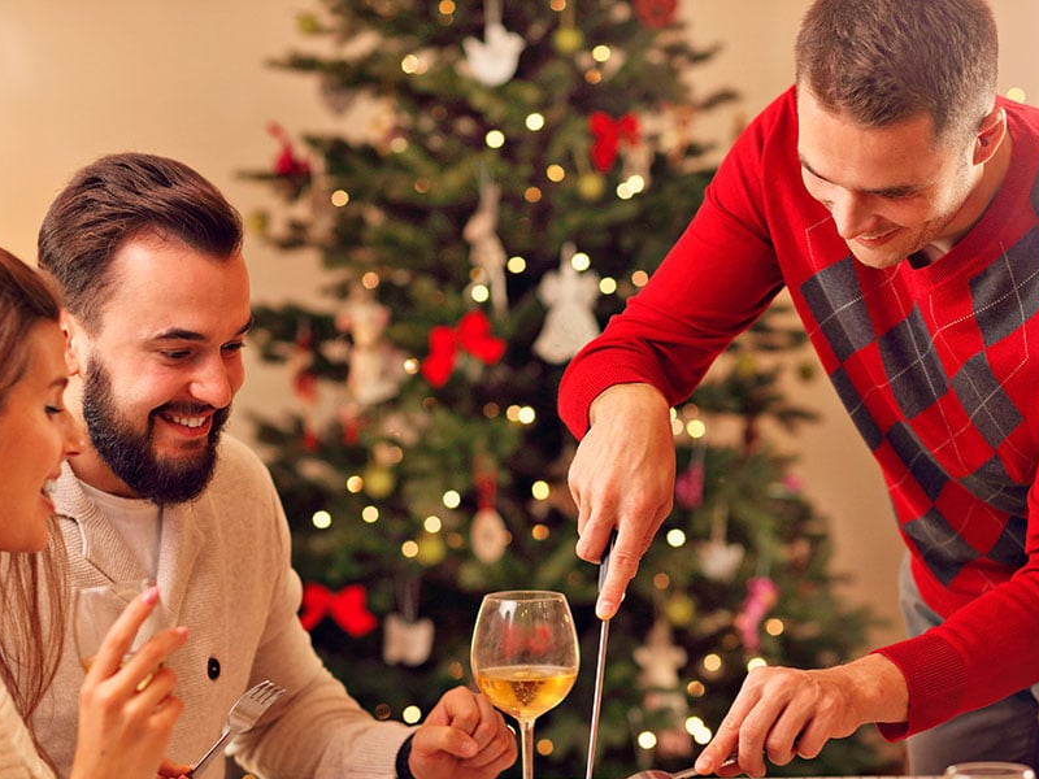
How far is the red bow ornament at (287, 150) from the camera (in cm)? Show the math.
Edge pixels: (278, 123), (287, 179)
Physical span: about 14.9 cm
Apparent span = sqrt((287 - 278)^2 + (179 - 123)^2) = 57 px
Focal length: about 1510 px
Depth = focal length * physical span / apparent span = 1510 * 14.9 / 57 = 394.7 cm
